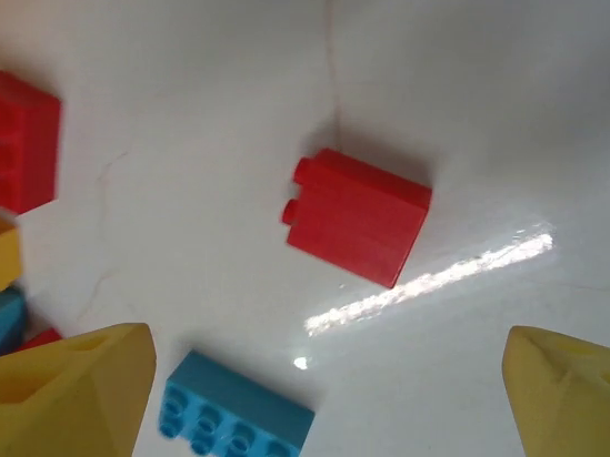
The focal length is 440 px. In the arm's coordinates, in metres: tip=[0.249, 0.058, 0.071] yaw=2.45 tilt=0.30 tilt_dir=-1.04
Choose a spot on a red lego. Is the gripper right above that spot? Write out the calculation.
Red lego: pixel (356, 217)
Going straight down, the gripper lands at: (371, 248)
Offset right in the image: about -0.005 m
Offset up in the image: about 0.009 m
Image right, in the arm's axes = (cos(yaw), sin(yaw)) = (cos(2.45), sin(2.45)) = (-0.770, 0.638)
Image up, in the arm's axes = (-sin(yaw), cos(yaw)) = (-0.638, -0.770)
Move = offset right * image right + offset up * image up = -0.005 * (-0.770, 0.638) + 0.009 * (-0.638, -0.770) = (-0.002, -0.010) m
Goal = tip + move = (0.249, 0.058) + (-0.002, -0.010) = (0.247, 0.048) m
Distance to move = sqrt((-0.002)^2 + (-0.010)^2) = 0.010 m
Lined up (within 0.02 m)? 0.010 < 0.02, so yes
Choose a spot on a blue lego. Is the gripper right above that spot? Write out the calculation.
Blue lego: pixel (230, 417)
Going straight down, the gripper lands at: (371, 248)
Offset right in the image: about -0.054 m
Offset up in the image: about -0.088 m
Image right, in the arm's axes = (cos(yaw), sin(yaw)) = (cos(2.45), sin(2.45)) = (-0.770, 0.638)
Image up, in the arm's axes = (-sin(yaw), cos(yaw)) = (-0.638, -0.770)
Move = offset right * image right + offset up * image up = -0.054 * (-0.770, 0.638) + (-0.088) * (-0.638, -0.770) = (0.098, 0.033) m
Goal = tip + move = (0.249, 0.058) + (0.098, 0.033) = (0.347, 0.091) m
Distance to move = sqrt(0.098^2 + 0.033^2) = 0.103 m
Lined up (within 0.02 m)? 0.103 >= 0.02, so no
